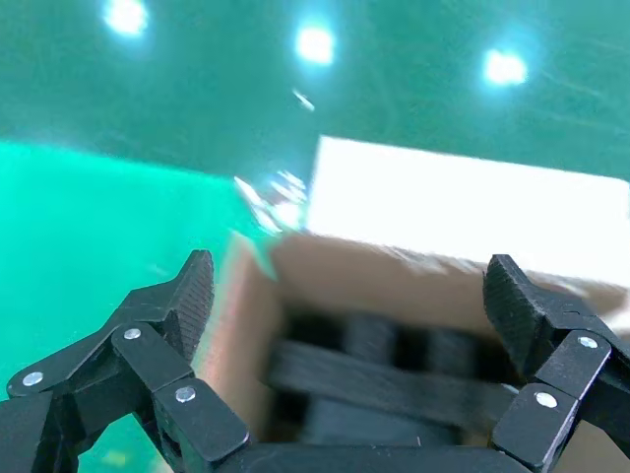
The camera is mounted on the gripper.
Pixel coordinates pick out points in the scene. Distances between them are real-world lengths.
If I drew a straight line from pixel (x=503, y=441) to pixel (x=527, y=419), how long would it be?
Around 0.8 centimetres.
Does pixel (x=527, y=419) appear deeper in the image than pixel (x=114, y=402)?
No.
Which of pixel (x=567, y=369) and pixel (x=101, y=313) is the camera farther from?
Pixel (x=101, y=313).
Depth reading at pixel (x=503, y=441)?
Around 7.2 centimetres.
Along the viewing direction, how far away is pixel (x=563, y=404)?
Around 8.1 centimetres.
